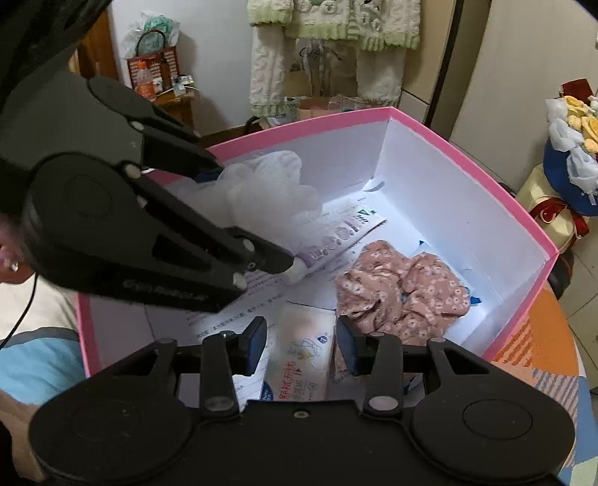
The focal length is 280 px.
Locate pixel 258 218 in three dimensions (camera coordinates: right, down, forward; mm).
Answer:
(-22, -22, 144)

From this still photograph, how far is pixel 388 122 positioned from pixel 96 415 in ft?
0.99

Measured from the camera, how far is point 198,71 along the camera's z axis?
1075mm

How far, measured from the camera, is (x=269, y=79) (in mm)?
762

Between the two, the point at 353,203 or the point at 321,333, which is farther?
the point at 353,203

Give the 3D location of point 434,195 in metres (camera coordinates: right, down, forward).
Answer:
(0.130, -0.062, 0.241)

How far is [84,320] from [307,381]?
0.466 feet

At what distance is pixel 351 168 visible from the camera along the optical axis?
276 millimetres

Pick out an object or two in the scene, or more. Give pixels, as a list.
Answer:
- tabletop (538, 337)

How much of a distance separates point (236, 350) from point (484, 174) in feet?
0.71

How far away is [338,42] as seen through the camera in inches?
25.84

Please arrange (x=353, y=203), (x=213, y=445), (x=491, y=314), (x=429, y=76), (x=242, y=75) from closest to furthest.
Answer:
(x=213, y=445)
(x=491, y=314)
(x=353, y=203)
(x=429, y=76)
(x=242, y=75)

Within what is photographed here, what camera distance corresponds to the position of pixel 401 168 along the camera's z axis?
0.867 ft

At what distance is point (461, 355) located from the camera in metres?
0.07

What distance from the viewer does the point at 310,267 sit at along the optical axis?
0.799 ft

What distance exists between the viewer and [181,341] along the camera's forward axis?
8.10 inches

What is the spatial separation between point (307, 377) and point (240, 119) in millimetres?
1572

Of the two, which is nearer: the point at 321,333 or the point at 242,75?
the point at 321,333
